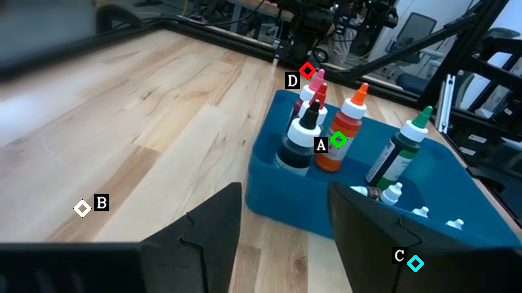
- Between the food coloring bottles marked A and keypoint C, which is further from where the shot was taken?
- The food coloring bottles marked A is farther.
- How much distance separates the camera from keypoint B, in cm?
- It's roughly 22.1 centimeters from the lens.
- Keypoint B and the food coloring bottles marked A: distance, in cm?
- My estimate is 27.6 centimeters.
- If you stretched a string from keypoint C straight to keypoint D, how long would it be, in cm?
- My estimate is 68.8 centimeters.
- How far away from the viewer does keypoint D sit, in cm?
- The depth is 69.6 centimeters.
